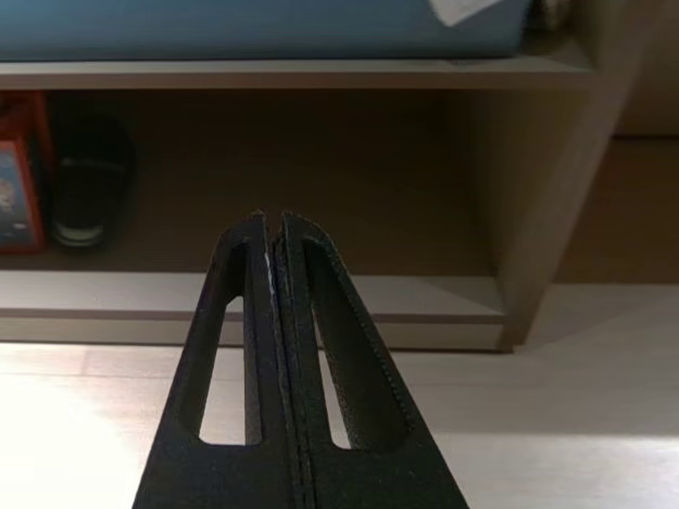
What depth does the camera see the surface at (533, 416) at, in millimetres?
949 millimetres
What depth does the camera see the surface at (545, 452) at, in millimetres?
915 millimetres
What depth does the camera see the surface at (230, 10) at, in millimetres?
684 millimetres
What depth does the camera see the surface at (675, 345) at, in millimetres?
1056 millimetres
What depth does the camera see the surface at (528, 353) at, in millimetres?
1023 millimetres
What depth does the camera see the surface at (430, 109) at, in millimetres?
1290 millimetres
What's the range from the camera to the surface at (518, 453), in millimetres?
910 millimetres
how far between the surface at (528, 353) and the surface at (533, 416)
Use millimetres.
102 millimetres
